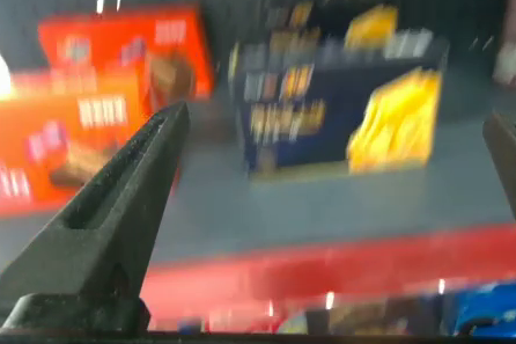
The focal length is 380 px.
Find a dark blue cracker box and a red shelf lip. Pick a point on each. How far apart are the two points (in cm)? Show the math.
Dark blue cracker box: pixel (336, 104), depth: about 29.3 cm
Red shelf lip: pixel (279, 279), depth: about 27.0 cm
Offset across the image: about 13.4 cm
Depth offset = 29.3 - 27.0 = 2.3 cm
Total distance = sqrt(offset across the image^2 + depth offset^2) = sqrt(13.4^2 + 2.3^2) = 13.6 cm
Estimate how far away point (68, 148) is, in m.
0.292
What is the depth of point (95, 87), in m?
0.269
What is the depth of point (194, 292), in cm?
26.7
